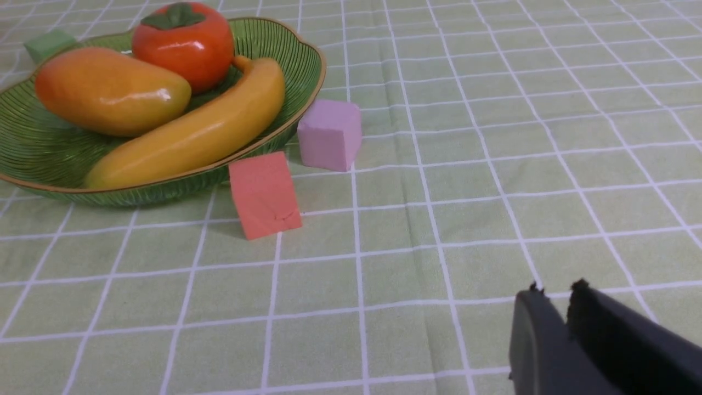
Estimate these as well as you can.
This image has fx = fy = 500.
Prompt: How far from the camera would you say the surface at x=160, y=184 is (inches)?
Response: Estimated at 11.5in.

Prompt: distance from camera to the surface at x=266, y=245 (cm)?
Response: The surface at x=266, y=245 sits about 30.2cm away.

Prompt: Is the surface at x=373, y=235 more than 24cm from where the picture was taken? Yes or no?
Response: Yes

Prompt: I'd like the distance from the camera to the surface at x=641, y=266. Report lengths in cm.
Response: It's roughly 27.1cm from the lens.

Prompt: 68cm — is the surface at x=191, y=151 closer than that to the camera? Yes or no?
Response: Yes

